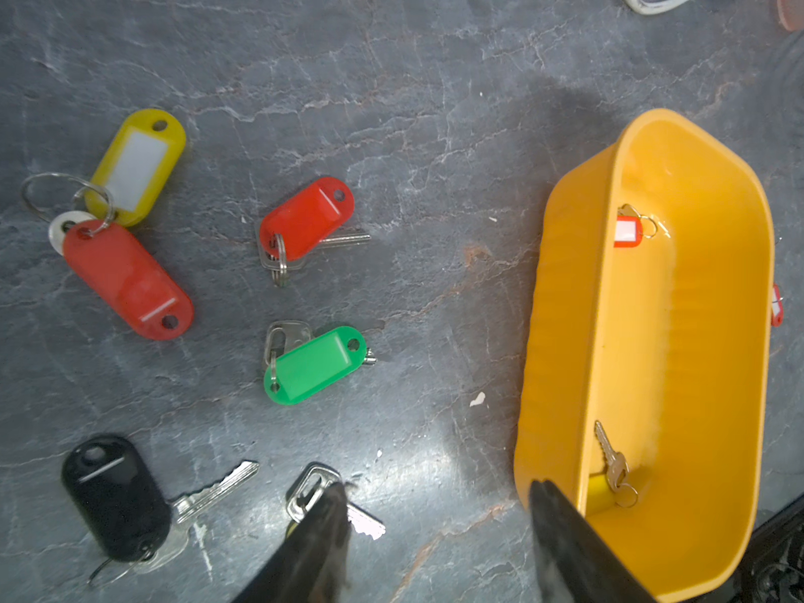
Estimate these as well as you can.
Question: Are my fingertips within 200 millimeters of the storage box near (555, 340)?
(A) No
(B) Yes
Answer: B

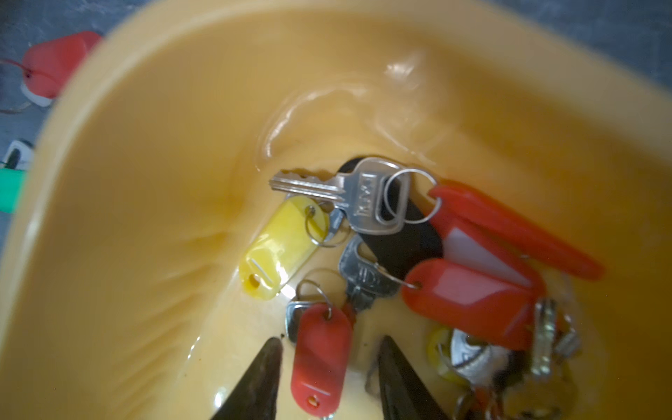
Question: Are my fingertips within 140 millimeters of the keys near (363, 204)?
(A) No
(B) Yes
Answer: B

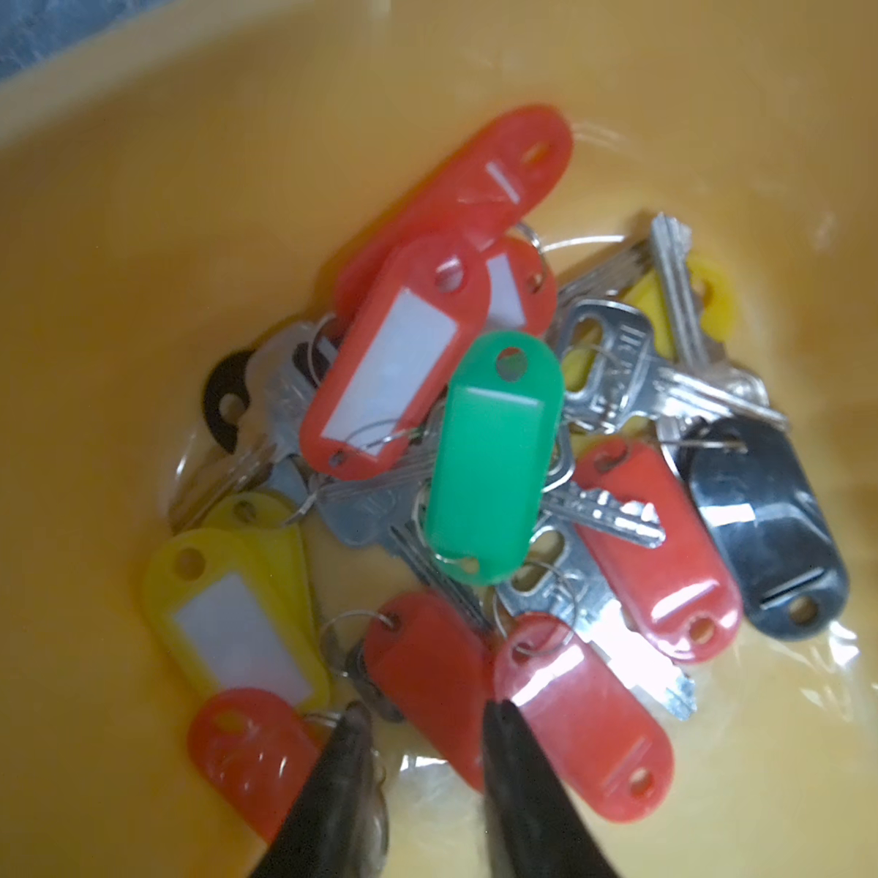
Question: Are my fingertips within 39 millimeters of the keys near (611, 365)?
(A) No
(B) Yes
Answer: A

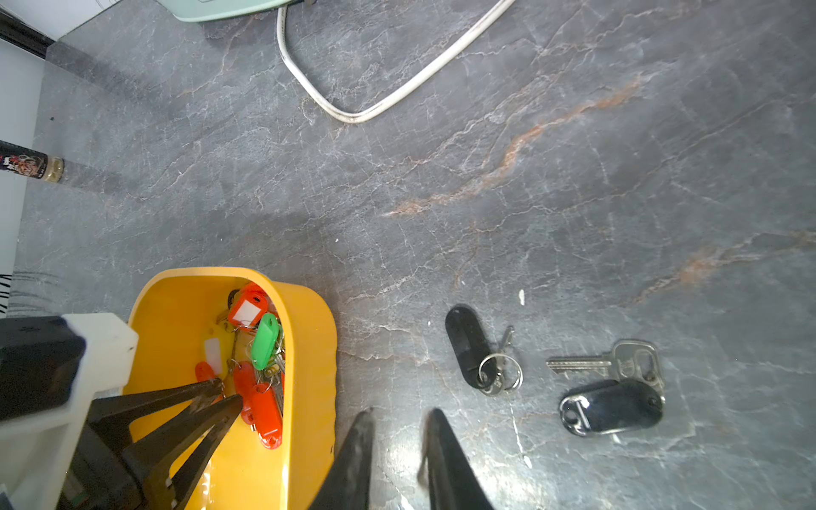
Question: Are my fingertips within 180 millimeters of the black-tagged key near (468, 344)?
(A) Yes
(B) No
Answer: A

